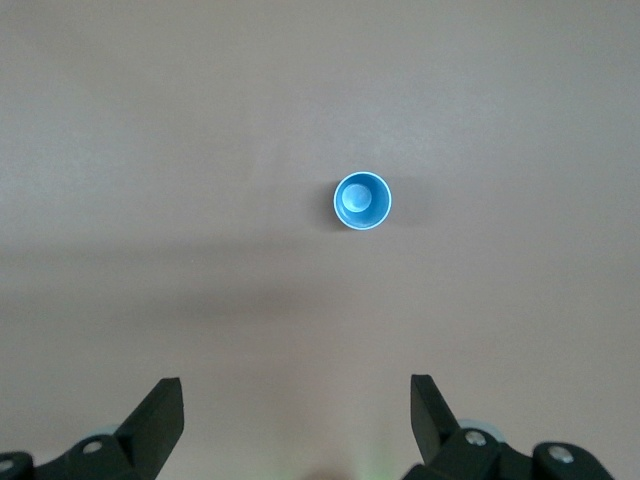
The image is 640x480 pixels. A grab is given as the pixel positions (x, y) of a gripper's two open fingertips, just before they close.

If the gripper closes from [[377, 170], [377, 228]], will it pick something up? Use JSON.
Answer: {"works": true}

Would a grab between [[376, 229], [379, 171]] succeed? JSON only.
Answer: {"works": true}

